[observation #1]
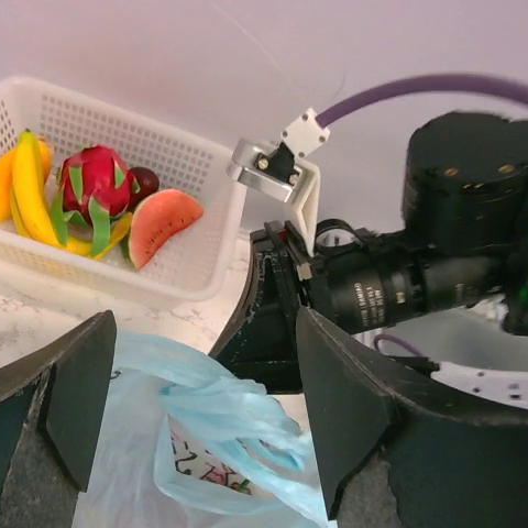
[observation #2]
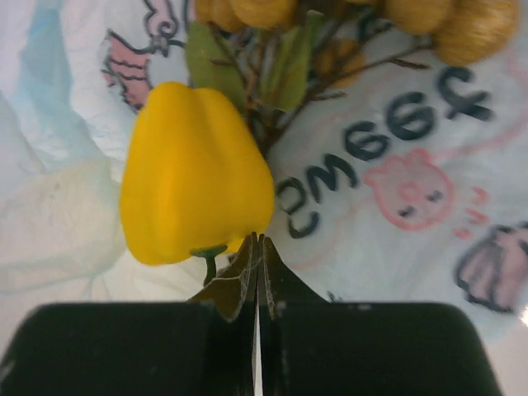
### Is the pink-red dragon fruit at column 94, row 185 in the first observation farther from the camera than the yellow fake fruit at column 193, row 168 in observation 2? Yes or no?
Yes

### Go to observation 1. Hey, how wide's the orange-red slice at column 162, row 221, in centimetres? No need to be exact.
7

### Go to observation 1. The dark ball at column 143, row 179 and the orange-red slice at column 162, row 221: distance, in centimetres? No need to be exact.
6

